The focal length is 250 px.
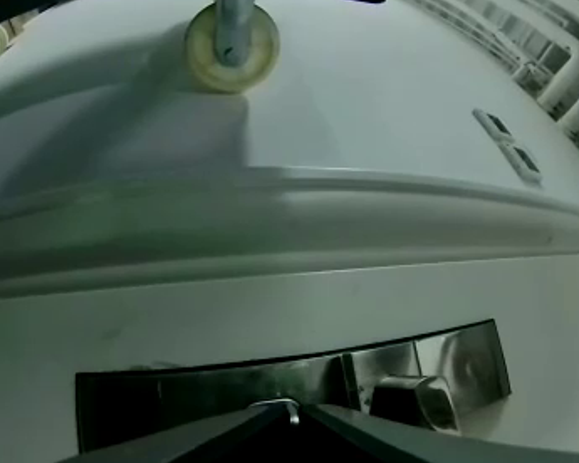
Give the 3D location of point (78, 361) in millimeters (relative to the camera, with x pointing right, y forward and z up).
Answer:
(-146, 127, -82)

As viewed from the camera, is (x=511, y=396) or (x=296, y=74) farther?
(x=296, y=74)

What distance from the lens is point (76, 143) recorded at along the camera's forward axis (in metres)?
0.277

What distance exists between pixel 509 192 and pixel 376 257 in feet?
0.897

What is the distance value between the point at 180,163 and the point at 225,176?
0.241ft

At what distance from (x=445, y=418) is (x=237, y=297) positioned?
14.2cm

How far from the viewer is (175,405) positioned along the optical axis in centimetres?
11.6

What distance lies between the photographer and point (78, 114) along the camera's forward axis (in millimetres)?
312

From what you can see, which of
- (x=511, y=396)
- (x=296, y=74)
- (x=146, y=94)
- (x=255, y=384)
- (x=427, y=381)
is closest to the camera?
(x=427, y=381)

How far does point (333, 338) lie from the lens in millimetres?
157

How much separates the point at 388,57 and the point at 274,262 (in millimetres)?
654

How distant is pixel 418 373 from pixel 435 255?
0.388 feet

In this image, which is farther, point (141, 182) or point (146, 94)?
point (146, 94)

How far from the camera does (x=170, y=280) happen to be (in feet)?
0.565

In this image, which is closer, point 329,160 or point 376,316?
point 376,316

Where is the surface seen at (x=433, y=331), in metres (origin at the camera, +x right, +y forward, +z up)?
(0.113, 0.170, -0.074)

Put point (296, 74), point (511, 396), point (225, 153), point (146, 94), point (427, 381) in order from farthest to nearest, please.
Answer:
point (296, 74) > point (146, 94) > point (225, 153) > point (511, 396) > point (427, 381)

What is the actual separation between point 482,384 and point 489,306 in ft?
0.258

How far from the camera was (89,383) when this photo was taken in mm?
114

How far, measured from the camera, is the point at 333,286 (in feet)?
0.600

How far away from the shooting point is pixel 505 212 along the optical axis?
283 millimetres

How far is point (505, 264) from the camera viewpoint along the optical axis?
228mm

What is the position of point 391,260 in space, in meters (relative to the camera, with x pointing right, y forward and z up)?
(0.089, 0.211, -0.024)
